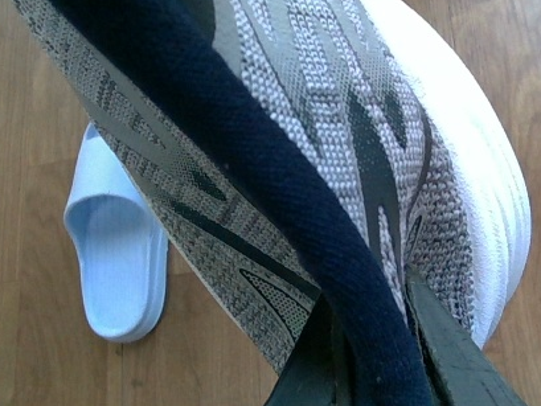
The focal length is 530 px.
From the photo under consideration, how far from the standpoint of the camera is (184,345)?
0.526 meters

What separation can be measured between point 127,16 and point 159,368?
51.1 cm

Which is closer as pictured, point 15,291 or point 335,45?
point 335,45

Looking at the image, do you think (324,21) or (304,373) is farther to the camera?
(324,21)

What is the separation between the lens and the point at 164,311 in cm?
54.0

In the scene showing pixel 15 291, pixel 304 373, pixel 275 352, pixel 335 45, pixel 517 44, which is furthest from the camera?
pixel 15 291

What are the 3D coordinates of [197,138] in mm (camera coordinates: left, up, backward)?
(9, 8, -66)

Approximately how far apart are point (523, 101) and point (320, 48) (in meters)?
0.429

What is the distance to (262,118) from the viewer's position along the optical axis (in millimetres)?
65

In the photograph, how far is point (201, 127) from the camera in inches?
2.55

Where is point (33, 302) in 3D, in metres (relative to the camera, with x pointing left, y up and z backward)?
(0.253, -0.106, -0.599)

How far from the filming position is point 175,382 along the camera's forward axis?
523 millimetres

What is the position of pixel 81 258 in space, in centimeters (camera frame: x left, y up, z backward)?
(18.8, -5.5, -55.3)

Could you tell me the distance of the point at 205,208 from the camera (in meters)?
0.102

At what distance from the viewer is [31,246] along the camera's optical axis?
2.016 feet

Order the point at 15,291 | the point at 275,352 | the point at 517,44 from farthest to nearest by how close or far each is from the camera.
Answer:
1. the point at 15,291
2. the point at 517,44
3. the point at 275,352

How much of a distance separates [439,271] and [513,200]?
0.115 feet

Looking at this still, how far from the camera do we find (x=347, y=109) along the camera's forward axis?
8.6 centimetres

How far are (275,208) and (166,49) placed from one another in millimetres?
23

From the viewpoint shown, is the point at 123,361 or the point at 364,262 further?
the point at 123,361

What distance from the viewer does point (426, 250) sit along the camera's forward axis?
0.109m

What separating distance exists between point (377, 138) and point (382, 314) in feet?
0.110

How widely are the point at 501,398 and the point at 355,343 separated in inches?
0.75
